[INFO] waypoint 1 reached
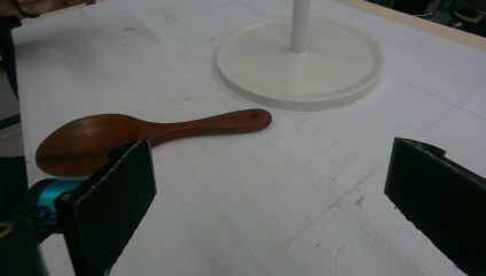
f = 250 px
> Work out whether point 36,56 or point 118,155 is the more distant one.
Point 36,56
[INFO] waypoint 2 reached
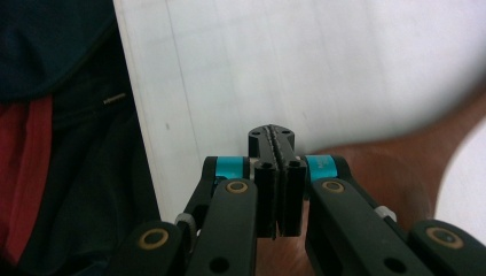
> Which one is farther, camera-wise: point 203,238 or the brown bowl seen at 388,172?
The brown bowl seen at 388,172
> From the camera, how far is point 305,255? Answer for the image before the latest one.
15.8 cm
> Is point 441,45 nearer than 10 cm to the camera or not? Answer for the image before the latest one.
No
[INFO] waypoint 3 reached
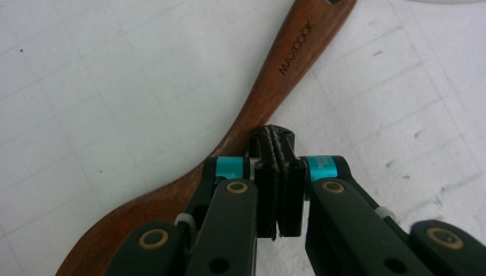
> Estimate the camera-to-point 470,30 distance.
11.3 cm
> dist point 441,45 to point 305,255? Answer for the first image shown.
33.8 cm
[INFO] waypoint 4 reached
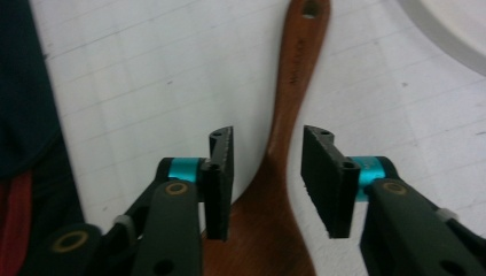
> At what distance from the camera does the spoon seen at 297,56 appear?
12.6 cm
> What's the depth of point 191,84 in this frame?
14.5 cm
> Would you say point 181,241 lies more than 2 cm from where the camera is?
Yes
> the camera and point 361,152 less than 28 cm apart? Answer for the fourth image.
Yes
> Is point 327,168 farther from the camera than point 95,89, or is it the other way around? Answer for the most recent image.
Point 95,89
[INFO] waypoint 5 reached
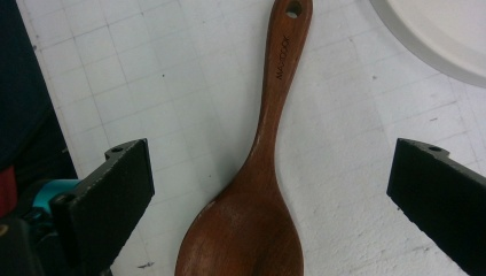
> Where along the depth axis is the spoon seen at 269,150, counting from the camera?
14.0 cm
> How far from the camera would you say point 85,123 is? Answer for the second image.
22.1 cm
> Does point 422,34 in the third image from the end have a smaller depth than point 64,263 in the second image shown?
Yes
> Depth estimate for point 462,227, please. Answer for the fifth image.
6.3 cm
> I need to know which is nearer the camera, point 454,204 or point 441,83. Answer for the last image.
Point 454,204
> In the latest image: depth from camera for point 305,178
15.2 cm
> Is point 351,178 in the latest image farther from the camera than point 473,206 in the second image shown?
Yes
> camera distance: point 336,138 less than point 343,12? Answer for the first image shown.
Yes
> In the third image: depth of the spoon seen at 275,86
9.7 cm
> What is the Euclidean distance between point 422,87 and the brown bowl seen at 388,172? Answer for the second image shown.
5.0 cm
